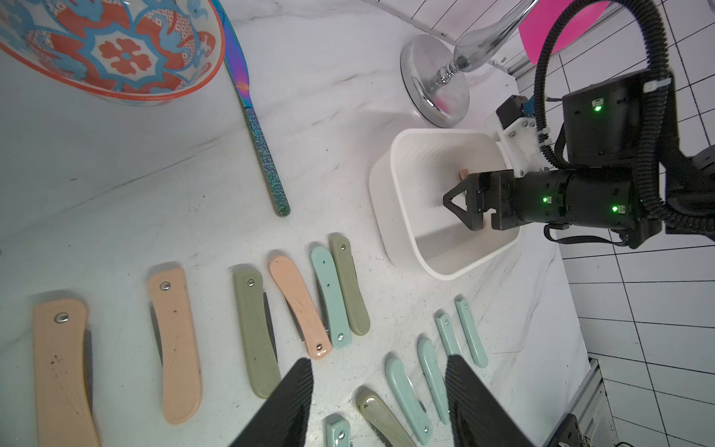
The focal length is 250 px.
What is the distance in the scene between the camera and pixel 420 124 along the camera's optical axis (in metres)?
0.402

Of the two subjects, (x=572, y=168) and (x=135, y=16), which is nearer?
(x=135, y=16)

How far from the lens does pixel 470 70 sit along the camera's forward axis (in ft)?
1.285

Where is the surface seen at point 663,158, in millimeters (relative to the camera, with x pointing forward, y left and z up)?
(193, -226, 48)

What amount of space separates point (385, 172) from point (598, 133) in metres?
0.184

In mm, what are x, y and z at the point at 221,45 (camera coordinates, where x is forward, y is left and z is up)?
(191, 114, 128)

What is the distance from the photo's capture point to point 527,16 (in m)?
0.313

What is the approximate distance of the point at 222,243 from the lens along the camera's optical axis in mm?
214

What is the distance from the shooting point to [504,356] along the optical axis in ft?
1.347

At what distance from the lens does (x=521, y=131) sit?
1.006ft

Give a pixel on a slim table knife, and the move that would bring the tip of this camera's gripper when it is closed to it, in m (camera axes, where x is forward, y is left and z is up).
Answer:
(263, 150), offset (0.148, 0.104, 0.118)

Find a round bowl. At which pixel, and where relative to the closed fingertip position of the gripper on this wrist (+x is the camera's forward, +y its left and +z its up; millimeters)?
(117, 51), offset (95, 192, 173)

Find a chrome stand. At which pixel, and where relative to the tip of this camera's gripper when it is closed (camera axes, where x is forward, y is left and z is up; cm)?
(433, 85), offset (31.1, -10.2, 26.2)

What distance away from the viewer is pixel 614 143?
206mm

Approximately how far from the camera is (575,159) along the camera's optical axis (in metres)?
0.233

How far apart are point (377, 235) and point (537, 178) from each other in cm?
19.2

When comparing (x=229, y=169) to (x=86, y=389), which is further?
(x=229, y=169)

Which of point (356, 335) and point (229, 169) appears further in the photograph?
point (356, 335)

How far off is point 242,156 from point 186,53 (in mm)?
86

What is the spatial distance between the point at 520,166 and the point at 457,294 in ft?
0.607
